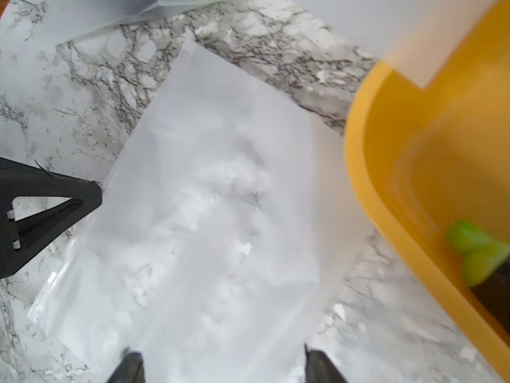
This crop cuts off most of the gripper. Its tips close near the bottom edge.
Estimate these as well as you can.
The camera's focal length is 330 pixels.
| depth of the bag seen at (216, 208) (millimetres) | 244 |
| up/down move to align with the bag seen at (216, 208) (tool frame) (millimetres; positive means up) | -36 |
